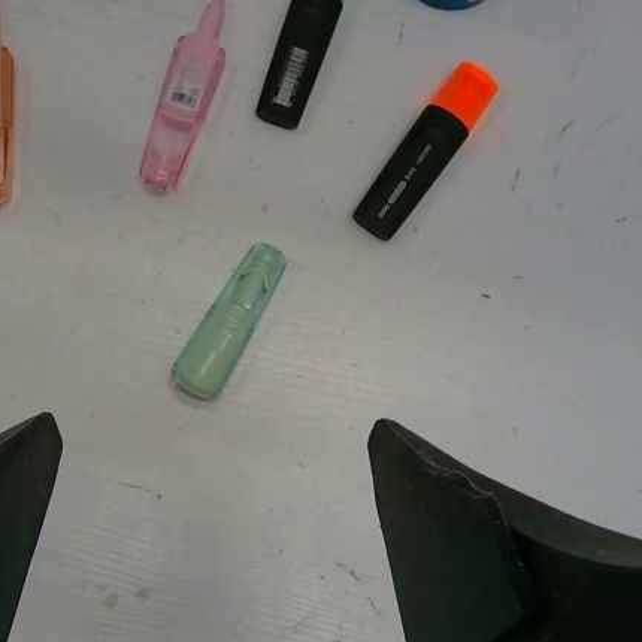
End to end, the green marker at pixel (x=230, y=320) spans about 8.6 centimetres.
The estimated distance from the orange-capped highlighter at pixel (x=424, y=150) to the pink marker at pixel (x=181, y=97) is 12.9 centimetres.
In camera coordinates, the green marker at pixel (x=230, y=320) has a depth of 29.0 centimetres.
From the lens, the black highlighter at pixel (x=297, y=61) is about 30.4 centimetres away.
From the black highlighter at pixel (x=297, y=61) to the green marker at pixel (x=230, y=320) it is 14.2 centimetres.
